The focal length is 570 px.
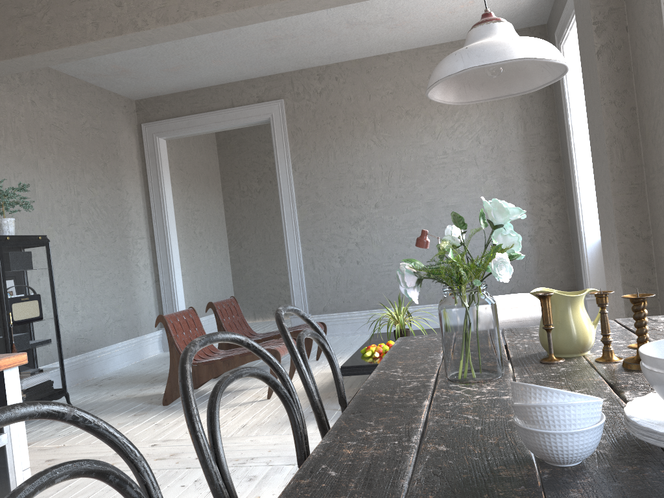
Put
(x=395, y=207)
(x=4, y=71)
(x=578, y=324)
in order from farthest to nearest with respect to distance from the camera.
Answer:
1. (x=395, y=207)
2. (x=4, y=71)
3. (x=578, y=324)

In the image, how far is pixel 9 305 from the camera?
438cm

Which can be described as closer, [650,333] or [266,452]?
[650,333]

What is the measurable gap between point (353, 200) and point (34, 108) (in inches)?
137

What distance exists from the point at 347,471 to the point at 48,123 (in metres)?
6.16

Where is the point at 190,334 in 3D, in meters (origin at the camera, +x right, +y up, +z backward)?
(-1.37, -0.70, -4.71)

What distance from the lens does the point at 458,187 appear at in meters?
6.67

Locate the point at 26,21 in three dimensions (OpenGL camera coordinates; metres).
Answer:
(-2.47, 1.70, -4.30)

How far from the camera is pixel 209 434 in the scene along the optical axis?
103 cm

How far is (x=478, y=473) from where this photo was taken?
31.5 inches

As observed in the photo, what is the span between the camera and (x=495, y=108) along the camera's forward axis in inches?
259

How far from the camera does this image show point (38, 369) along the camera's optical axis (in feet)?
15.1

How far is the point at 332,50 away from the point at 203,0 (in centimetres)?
265

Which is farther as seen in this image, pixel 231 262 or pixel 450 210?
pixel 231 262

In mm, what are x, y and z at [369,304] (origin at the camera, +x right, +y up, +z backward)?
(158, -669, -6927)

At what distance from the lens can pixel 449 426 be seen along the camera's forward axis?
101 cm

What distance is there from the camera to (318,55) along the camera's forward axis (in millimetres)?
6601

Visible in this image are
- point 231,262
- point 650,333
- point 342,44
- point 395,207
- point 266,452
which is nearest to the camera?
point 650,333

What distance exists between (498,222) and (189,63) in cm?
586

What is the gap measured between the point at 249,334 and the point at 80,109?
3244 millimetres

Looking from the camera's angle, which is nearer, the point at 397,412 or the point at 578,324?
the point at 397,412

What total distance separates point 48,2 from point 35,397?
3.02m

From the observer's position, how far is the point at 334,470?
2.86ft
